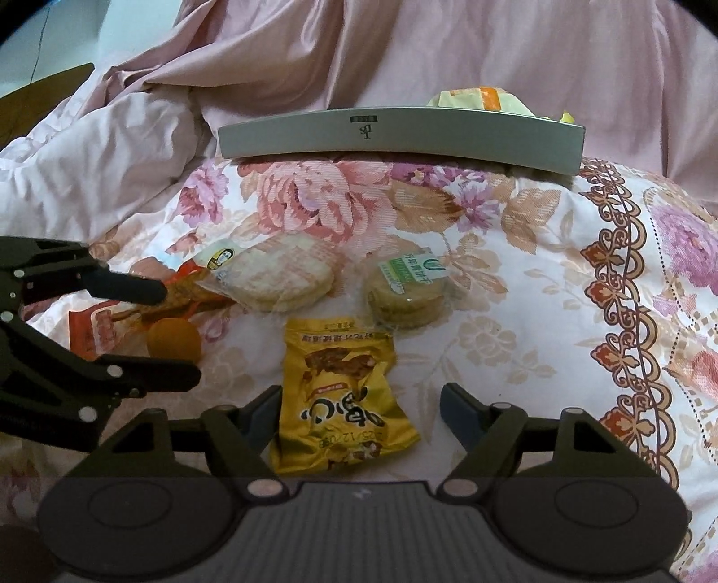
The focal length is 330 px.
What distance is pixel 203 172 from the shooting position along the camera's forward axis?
0.348 metres

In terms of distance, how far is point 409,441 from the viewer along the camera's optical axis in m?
0.128

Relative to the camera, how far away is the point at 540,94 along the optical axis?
0.382 meters

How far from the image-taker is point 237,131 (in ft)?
0.930

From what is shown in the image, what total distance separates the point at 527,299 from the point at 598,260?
70 mm

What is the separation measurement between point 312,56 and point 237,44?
11.9 cm

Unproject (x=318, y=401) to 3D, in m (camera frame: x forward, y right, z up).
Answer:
(0.133, -0.019, -0.037)

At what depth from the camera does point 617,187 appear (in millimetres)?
192

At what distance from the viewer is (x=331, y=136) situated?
24.8 cm

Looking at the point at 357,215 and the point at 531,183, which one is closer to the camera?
the point at 531,183

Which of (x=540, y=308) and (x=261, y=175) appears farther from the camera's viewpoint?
(x=261, y=175)

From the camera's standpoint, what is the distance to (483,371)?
16.4 cm

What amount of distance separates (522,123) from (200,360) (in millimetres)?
259

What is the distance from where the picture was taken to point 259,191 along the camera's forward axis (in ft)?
1.023

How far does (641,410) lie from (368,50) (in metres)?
0.605

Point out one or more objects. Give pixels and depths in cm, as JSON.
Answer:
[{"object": "grey tray", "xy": [404, 135], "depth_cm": 22.2}, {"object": "round rice-cracker pack", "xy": [283, 280], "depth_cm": 20.2}, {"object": "red-orange packet", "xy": [103, 328], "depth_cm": 18.9}, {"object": "green-labelled biscuit pack", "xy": [406, 292], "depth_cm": 18.3}, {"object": "orange", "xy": [174, 341], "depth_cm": 17.5}, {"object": "yellow snack packet", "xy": [346, 399], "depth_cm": 13.5}]

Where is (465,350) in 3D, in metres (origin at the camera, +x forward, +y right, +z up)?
(0.175, 0.055, -0.021)

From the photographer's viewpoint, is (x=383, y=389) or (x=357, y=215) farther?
(x=357, y=215)
